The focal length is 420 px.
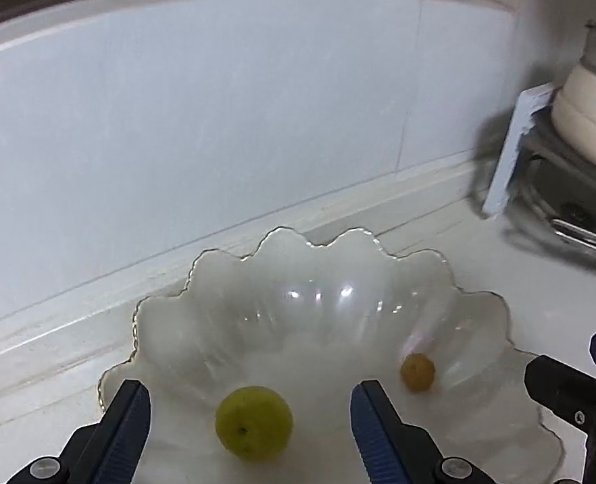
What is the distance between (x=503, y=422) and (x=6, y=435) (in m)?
0.370

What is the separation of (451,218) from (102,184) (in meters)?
0.388

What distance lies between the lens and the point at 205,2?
0.219 meters

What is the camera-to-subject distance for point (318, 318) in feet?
1.072

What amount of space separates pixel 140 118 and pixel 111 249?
3.99 inches

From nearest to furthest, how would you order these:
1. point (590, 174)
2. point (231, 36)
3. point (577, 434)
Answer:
1. point (231, 36)
2. point (577, 434)
3. point (590, 174)

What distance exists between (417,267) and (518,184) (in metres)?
0.254

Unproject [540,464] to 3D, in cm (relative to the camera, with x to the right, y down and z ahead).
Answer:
(15.2, 12.8, 19.5)

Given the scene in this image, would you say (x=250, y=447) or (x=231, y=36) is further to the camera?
(x=231, y=36)

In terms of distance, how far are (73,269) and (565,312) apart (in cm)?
46.6

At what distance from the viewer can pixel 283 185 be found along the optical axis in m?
0.347

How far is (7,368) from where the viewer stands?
25.8cm

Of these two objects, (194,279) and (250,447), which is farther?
(194,279)

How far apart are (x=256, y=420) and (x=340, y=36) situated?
0.898 ft

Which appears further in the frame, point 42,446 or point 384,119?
point 384,119

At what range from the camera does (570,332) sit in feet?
1.160

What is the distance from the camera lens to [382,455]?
0.280 feet

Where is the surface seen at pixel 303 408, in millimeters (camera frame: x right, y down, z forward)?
(6, 117, 278)

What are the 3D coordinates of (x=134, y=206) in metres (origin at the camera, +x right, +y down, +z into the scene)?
(-0.114, -0.027, 0.274)

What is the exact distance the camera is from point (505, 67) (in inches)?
17.09

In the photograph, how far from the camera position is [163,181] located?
0.911 feet

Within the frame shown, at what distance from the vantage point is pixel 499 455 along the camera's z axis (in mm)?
227

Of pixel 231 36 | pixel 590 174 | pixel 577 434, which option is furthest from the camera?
pixel 590 174
